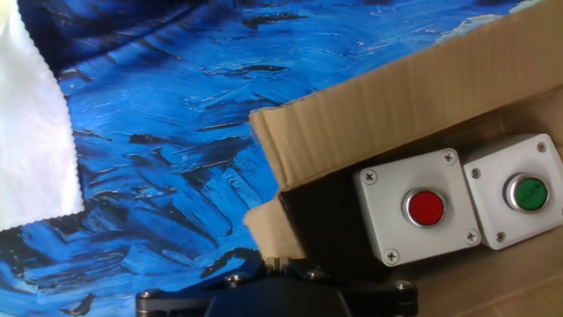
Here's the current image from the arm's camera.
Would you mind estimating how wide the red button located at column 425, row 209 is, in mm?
24 mm
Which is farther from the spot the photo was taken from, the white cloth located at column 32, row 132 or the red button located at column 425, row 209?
the white cloth
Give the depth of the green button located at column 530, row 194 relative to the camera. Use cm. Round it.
29 cm
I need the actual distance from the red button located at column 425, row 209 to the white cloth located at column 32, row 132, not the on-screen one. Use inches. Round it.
15 in
